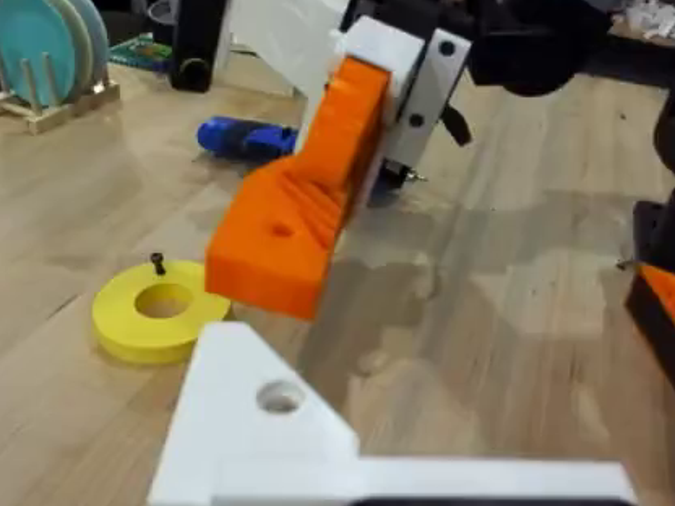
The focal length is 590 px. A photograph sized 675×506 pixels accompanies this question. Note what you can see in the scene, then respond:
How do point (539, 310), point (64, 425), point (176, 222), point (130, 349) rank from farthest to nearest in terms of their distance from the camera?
point (176, 222)
point (539, 310)
point (130, 349)
point (64, 425)

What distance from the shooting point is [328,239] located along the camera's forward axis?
21.1cm

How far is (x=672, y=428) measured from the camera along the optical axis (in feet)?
1.163

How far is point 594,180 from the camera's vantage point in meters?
0.613

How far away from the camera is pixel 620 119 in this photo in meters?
0.759

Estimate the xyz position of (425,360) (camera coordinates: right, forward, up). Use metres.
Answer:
(0.059, 0.388, -0.071)

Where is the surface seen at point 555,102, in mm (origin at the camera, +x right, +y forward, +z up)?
(295, 788, 202)

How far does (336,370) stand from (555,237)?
0.839 ft

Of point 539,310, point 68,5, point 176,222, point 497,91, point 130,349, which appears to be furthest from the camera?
point 497,91

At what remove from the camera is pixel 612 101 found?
80.8cm

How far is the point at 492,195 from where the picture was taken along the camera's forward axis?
573mm

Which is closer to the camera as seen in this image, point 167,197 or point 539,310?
point 539,310

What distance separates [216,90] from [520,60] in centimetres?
46.3

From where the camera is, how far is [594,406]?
36.5 centimetres

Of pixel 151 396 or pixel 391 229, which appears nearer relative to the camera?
pixel 151 396

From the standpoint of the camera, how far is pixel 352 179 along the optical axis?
252 mm

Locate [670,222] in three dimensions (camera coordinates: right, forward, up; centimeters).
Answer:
(24.8, 43.1, 2.2)

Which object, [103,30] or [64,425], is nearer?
[64,425]

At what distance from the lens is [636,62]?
1.980 metres

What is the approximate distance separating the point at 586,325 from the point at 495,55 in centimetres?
20.4

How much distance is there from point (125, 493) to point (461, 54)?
0.277 metres

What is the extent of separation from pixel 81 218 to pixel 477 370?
1.122ft

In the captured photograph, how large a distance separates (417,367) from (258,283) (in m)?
0.213
